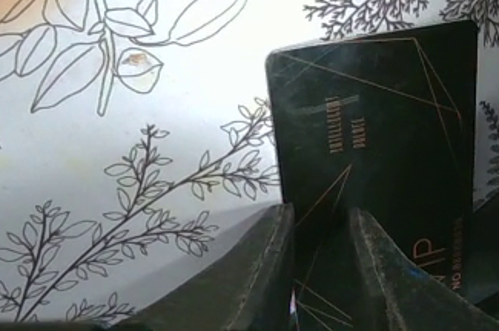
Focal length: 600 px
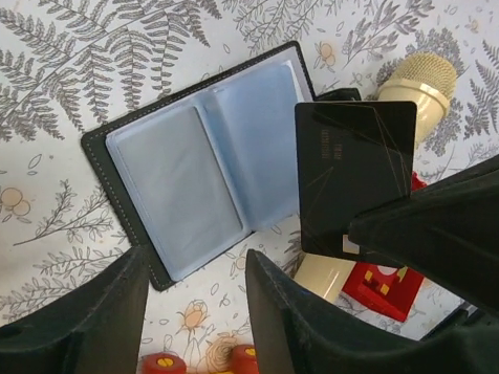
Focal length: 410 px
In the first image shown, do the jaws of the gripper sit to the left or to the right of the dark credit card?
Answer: Left
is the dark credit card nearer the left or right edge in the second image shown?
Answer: Right
